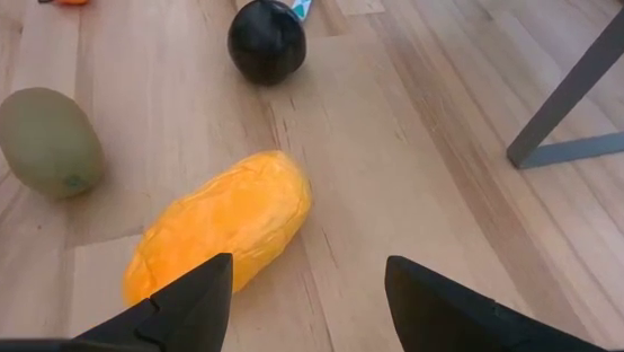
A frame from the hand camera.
The gripper needs to line up with the yellow oblong fruit at (223,220); what side-to-side move does that take?
A) right 4 cm
B) left 4 cm
B)
how far do I still have to push forward to be even with the dark ball at (265,40)
A) 9 cm
B) 4 cm
C) 18 cm
C)
Tell me how much farther the gripper must advance to line up with the yellow oblong fruit at (223,220).
A) 11 cm
B) 3 cm
C) 21 cm
D) 6 cm
D)
Give me the in-plane correction for aiming the gripper at the dark ball at (265,40).
A) left 2 cm and up 7 cm
B) left 2 cm and down 7 cm
C) right 2 cm and up 7 cm
D) right 2 cm and down 7 cm
A)
